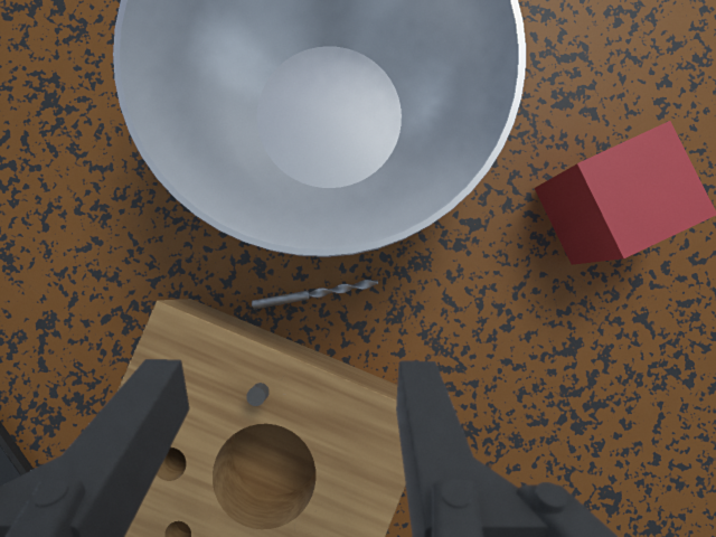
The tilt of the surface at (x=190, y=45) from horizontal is 58°.
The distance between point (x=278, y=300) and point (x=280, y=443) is 7.4 centimeters.
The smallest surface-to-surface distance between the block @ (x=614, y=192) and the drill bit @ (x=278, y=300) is 10.1 centimeters.
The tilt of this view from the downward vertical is 3°.
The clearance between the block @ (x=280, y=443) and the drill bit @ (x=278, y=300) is 0.8 centimeters.
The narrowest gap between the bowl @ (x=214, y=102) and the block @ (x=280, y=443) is 4.2 centimeters.
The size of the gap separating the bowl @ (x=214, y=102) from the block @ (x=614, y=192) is 4.0 centimeters.
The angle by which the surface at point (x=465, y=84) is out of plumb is 36°.
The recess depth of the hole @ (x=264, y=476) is 3.3 centimeters.
